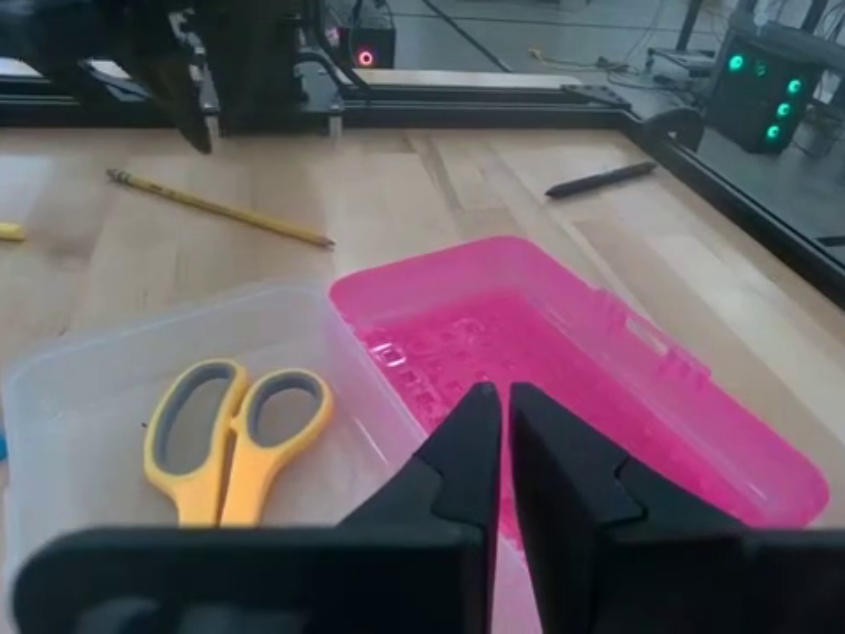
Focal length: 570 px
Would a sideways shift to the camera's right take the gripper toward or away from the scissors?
away from

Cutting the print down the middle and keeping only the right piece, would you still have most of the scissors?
no

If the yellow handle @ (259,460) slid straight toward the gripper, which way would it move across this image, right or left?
right

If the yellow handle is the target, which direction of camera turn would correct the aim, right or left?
left

